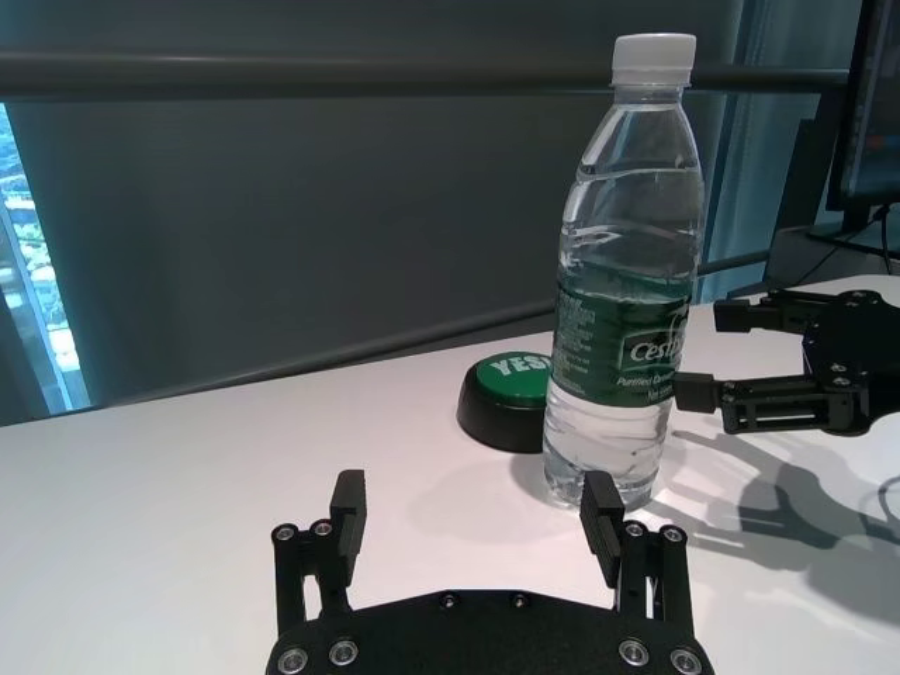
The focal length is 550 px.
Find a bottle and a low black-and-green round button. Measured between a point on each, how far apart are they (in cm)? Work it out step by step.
Bottle: pixel (633, 217), depth ~ 22.3 cm
Low black-and-green round button: pixel (501, 407), depth ~ 33.7 cm
Offset in the image plane ~ 9.9 cm
Depth offset = 33.7 - 22.3 = 11.4 cm
Straight-line distance = sqrt(offset in the image plane**2 + depth offset**2) = sqrt(9.9**2 + 11.4**2) = 15.1 cm
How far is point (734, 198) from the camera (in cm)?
135.6
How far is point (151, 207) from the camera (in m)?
0.74
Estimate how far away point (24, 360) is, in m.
0.74
